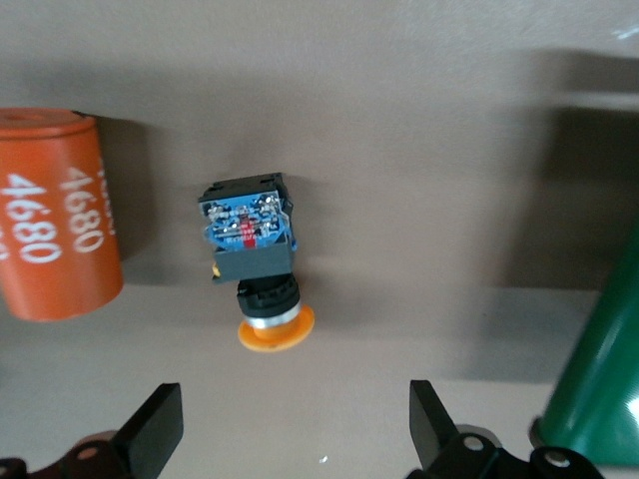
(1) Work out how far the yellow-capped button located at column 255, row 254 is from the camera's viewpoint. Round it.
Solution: 17 centimeters
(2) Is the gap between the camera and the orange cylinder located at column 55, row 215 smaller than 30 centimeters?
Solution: Yes
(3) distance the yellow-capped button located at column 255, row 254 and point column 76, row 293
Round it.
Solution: 8 centimeters
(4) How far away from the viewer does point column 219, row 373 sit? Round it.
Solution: 23 centimeters
